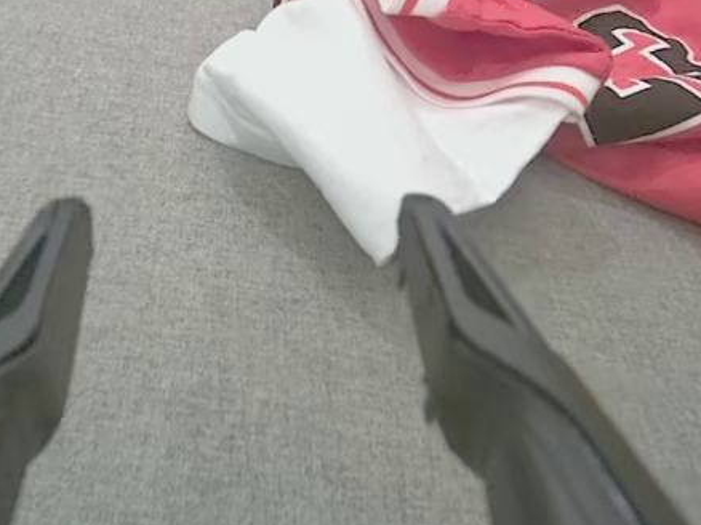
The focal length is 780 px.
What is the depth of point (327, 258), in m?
0.219
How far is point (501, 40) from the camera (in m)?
0.246
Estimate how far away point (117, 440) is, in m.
0.169
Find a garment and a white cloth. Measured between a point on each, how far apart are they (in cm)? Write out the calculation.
Garment: pixel (477, 29), depth ≈ 23.8 cm
White cloth: pixel (300, 93), depth ≈ 21.8 cm
Difference in the image plane ≈ 5.9 cm
Depth difference = 23.8 - 21.8 = 2.0 cm
Distance = √(difference in the image plane² + depth difference²) = √(5.9² + 2.0²) = 6.2 cm
